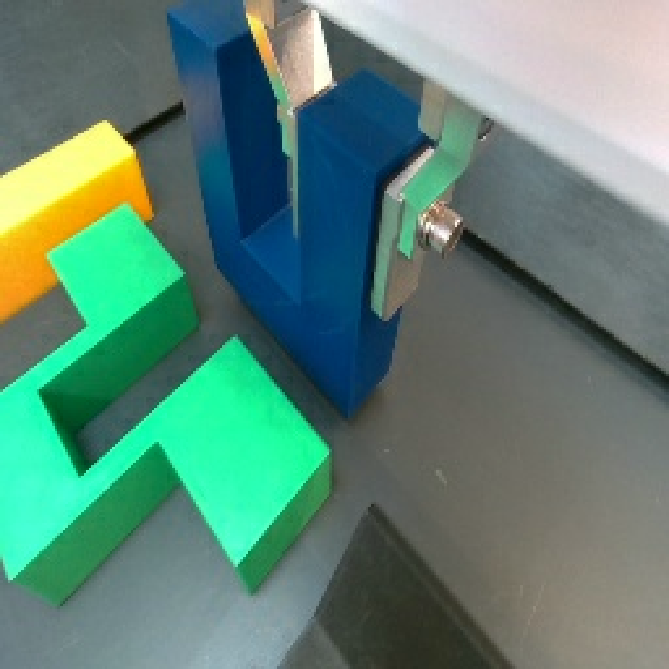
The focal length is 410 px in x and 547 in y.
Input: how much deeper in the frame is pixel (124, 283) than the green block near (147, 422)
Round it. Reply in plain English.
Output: 0.04 m behind.
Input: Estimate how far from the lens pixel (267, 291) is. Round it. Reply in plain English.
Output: That's 0.19 m.
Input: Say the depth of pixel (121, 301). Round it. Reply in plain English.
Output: Estimated at 0.19 m.
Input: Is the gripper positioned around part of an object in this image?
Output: Yes, the gripper's metal fingers are positioned on either side of one arm of a blue block.
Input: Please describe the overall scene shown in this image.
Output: The image shows a robotic gripper with metal fingers around one arm of a blue U-shaped block above a dark grey surface. A green block with an angular, branching shape and a partly visible yellow-orange block lie to the left. A dark, angular object is partly visible at the bottom edge, and a pale part of the equipment extends across the upper right.
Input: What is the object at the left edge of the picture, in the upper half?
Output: It is a yellow-orange block, only part of which is visible.
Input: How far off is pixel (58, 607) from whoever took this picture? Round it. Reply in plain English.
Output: Looks like 0.16 m.
